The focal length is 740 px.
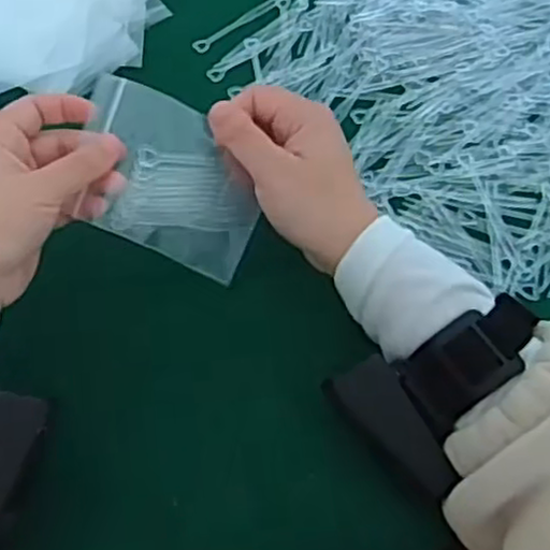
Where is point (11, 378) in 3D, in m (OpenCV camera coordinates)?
(-0.180, 0.071, 0.496)

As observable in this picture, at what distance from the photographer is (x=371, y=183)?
49.0cm

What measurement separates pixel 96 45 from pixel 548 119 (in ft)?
1.03

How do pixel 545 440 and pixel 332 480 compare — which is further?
pixel 332 480

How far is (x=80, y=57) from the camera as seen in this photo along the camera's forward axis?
0.50 m

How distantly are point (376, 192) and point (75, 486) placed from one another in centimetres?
28.0

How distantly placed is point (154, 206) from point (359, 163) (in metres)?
0.16

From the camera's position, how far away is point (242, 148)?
393mm

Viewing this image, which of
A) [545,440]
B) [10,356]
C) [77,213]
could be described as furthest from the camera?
[10,356]

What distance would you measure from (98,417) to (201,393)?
0.242ft

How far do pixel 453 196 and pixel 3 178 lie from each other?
28.1 centimetres

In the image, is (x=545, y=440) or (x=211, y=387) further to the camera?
(x=211, y=387)

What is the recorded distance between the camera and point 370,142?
0.51 m

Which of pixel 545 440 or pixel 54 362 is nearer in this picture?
pixel 545 440

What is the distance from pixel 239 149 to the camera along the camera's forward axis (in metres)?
0.39

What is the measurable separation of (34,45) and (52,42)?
0.041 ft

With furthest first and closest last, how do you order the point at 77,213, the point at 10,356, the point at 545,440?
the point at 10,356 → the point at 77,213 → the point at 545,440

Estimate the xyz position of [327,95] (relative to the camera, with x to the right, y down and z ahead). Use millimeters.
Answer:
(36, -127, 523)

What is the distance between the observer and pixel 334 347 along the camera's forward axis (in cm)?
52.2

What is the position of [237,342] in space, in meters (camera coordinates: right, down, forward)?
(-0.028, 0.046, 0.534)

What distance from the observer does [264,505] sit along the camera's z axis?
0.52m

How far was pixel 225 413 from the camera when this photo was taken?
1.744 ft

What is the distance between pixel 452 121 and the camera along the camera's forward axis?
1.694ft
